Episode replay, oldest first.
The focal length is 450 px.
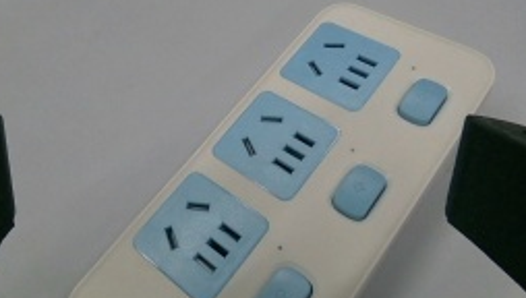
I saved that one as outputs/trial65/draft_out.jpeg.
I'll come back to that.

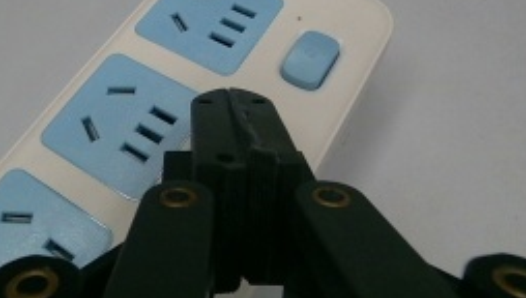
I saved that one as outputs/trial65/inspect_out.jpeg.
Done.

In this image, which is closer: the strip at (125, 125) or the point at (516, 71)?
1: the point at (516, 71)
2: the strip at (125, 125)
2

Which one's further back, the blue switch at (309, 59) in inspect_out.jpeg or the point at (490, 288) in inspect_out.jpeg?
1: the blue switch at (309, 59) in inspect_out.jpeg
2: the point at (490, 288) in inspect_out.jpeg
1

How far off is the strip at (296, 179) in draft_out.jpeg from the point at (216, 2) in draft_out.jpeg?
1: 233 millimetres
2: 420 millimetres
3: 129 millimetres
3

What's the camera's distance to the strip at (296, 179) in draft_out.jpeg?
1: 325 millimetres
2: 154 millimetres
2

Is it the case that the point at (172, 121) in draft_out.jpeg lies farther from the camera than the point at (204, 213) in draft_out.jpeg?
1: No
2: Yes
2

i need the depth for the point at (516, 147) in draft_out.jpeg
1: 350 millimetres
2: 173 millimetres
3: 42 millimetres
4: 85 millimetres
4

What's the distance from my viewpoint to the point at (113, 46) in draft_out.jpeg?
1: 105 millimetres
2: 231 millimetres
2

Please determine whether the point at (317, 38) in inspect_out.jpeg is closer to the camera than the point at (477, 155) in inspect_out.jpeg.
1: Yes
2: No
1

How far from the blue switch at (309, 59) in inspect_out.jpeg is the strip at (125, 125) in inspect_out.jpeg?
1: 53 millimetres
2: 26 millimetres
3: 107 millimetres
1

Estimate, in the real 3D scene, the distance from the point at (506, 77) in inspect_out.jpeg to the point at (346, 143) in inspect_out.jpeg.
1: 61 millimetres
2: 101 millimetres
1

